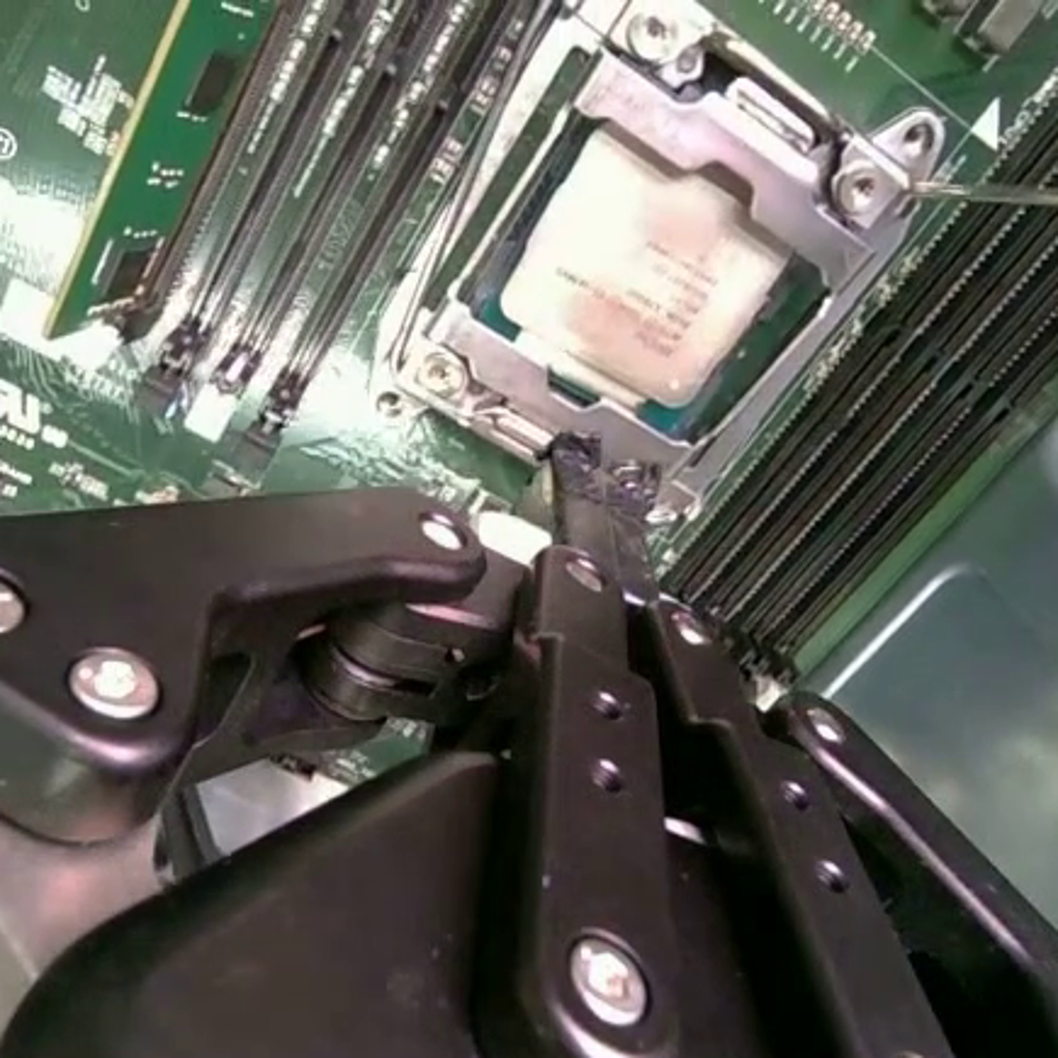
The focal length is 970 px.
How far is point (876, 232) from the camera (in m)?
0.179
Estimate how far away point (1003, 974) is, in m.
0.092
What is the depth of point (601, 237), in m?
0.172
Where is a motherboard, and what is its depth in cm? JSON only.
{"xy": [339, 200], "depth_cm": 17.4}
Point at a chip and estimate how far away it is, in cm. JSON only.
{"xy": [640, 278], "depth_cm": 17.6}
